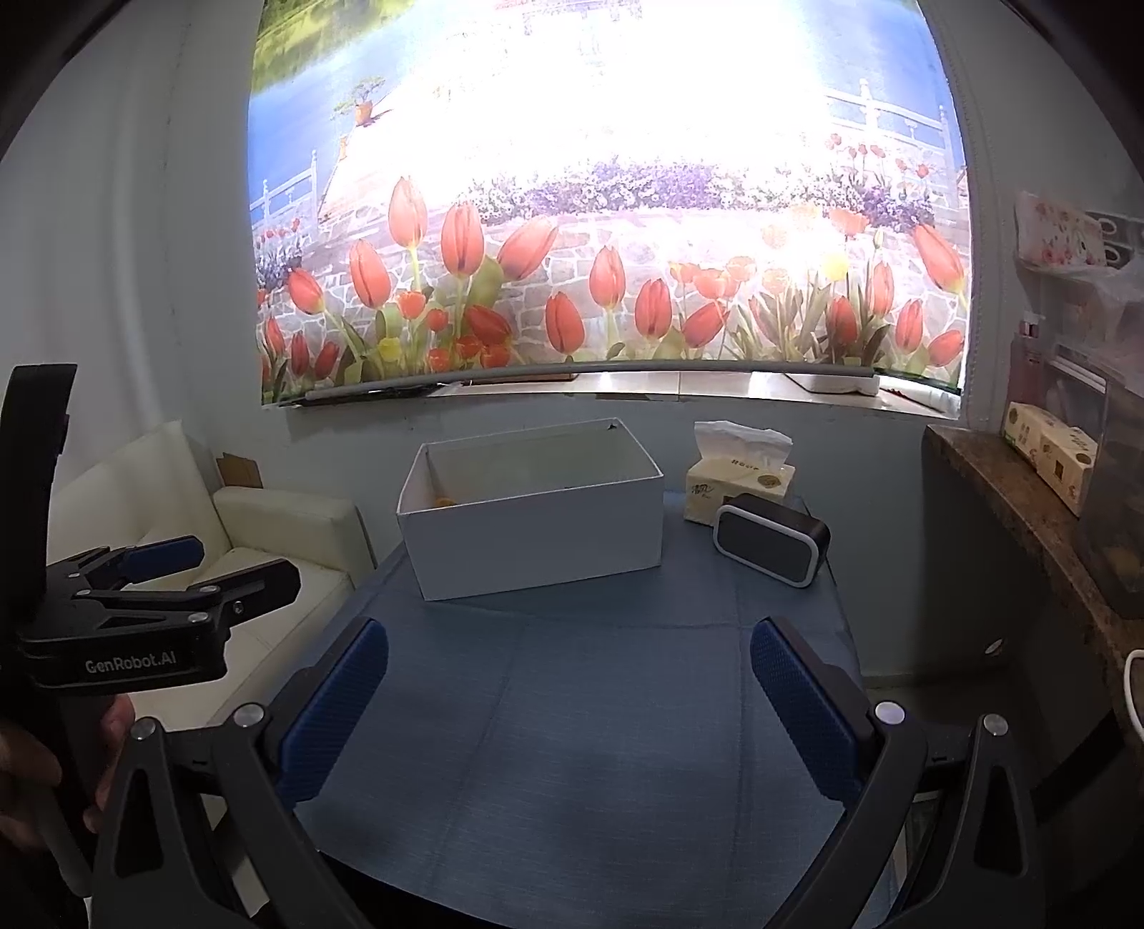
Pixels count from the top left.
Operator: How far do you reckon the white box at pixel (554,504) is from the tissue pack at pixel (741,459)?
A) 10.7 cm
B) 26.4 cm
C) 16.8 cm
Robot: B) 26.4 cm
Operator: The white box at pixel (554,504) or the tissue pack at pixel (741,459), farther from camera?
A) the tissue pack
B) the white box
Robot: A) the tissue pack
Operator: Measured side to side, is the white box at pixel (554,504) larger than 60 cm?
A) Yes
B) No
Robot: B) No
